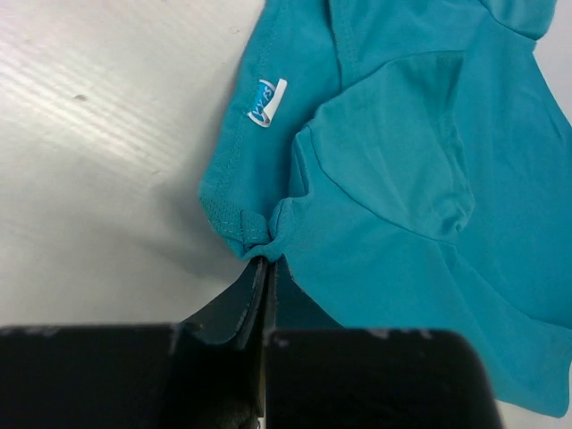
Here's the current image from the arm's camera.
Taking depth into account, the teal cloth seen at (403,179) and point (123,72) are 193 mm apart.
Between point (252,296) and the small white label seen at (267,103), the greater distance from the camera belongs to the small white label seen at (267,103).
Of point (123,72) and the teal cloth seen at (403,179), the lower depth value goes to point (123,72).
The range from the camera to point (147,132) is 171 mm.
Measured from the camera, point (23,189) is 149 mm away.
